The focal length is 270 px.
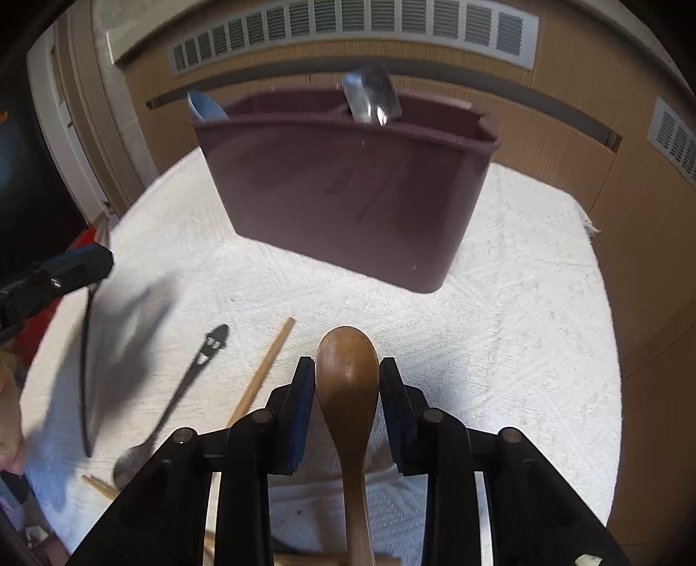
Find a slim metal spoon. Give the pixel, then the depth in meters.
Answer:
[183,383], 0.139 meters

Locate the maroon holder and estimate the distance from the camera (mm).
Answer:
(348,196), 133 mm

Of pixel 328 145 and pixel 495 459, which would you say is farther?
pixel 328 145

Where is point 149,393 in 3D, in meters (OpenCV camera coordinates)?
(-0.131, 0.065, 0.133)

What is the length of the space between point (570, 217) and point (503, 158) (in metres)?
0.120

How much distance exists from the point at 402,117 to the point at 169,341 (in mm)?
221

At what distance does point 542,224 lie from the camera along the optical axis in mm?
213

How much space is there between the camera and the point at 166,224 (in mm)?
235

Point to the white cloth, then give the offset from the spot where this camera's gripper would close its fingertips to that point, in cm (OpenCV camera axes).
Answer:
(522, 305), offset (12.4, -2.9, 3.2)

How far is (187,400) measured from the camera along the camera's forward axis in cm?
13.3

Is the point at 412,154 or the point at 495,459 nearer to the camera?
the point at 495,459

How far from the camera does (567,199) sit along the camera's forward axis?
24.9cm

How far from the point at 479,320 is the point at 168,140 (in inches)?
27.39

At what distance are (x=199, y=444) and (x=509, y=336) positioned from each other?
174mm

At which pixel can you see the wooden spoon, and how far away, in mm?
[348,392], 111 mm

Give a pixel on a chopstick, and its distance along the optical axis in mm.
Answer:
(266,370), 144 mm

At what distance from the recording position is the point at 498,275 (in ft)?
0.581

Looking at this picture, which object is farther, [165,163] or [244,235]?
[165,163]

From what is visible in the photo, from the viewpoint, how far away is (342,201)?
13.7cm

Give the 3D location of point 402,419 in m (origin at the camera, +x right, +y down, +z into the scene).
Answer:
(0.018, 0.040, 0.080)

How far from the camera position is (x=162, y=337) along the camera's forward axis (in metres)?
0.158

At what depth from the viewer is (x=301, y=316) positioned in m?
0.165
